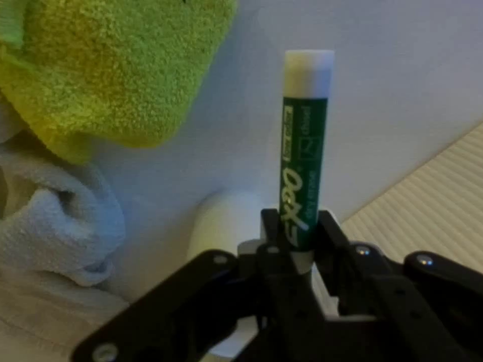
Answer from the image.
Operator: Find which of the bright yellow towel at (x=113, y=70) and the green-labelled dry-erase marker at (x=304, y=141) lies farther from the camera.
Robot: The bright yellow towel
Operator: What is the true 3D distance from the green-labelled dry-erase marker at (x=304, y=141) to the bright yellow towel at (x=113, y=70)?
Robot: 10.8 cm
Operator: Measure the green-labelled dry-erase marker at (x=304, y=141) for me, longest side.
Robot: 7.9 cm
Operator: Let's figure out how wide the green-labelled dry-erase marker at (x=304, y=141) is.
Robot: 1.6 cm
